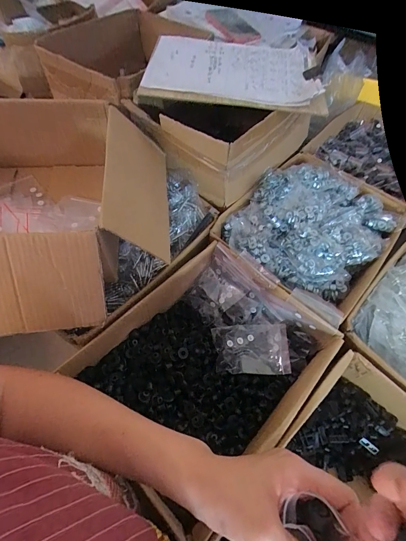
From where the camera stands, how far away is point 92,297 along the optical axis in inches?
14.14

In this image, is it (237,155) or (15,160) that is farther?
(15,160)

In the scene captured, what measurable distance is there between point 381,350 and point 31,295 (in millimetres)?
482

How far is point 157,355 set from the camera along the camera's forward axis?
0.444 meters

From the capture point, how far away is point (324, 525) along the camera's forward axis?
0.692ft

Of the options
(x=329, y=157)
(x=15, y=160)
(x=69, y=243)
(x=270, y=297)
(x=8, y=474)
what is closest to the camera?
(x=8, y=474)

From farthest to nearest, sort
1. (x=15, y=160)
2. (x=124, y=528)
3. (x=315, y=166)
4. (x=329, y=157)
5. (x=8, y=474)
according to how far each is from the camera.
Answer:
(x=329, y=157)
(x=315, y=166)
(x=15, y=160)
(x=124, y=528)
(x=8, y=474)

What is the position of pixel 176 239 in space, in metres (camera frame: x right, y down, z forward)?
(-0.048, -0.056, 0.520)

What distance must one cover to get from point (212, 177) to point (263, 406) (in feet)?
1.240

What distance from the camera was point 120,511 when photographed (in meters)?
0.207

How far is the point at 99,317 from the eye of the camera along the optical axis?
36.6 centimetres

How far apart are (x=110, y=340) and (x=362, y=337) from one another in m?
0.361

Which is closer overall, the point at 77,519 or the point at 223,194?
the point at 77,519

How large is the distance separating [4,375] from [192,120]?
0.490 meters

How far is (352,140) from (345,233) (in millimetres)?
395

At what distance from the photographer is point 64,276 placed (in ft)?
1.135

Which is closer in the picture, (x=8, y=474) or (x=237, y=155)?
(x=8, y=474)

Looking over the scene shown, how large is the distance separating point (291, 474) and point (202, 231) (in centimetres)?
37.2

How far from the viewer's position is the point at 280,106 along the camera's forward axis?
496 millimetres

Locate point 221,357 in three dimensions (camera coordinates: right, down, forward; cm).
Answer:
(2.9, 13.6, 45.3)

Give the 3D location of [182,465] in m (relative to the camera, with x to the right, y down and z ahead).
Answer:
(-0.017, 0.162, 0.241)

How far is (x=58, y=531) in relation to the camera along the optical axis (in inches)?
6.51

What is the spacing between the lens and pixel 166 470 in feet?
0.798
